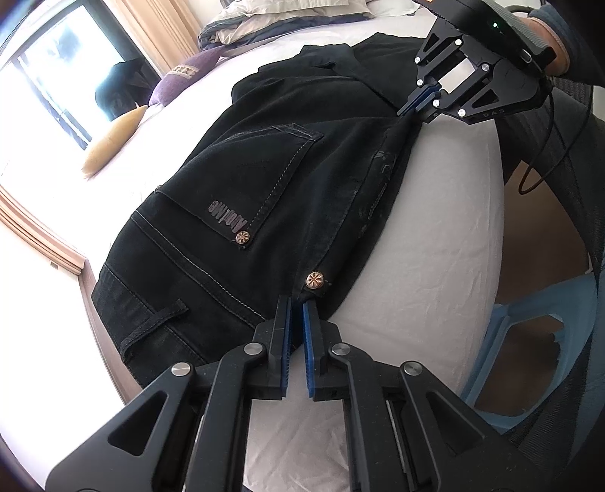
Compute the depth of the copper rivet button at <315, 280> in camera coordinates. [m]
0.125m

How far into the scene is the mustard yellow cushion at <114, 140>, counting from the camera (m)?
0.659m

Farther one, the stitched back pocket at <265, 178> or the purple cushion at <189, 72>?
the purple cushion

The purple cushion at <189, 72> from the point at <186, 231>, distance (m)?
1.069m

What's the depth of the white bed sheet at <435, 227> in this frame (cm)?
12.7cm

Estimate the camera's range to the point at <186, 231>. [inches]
6.3in

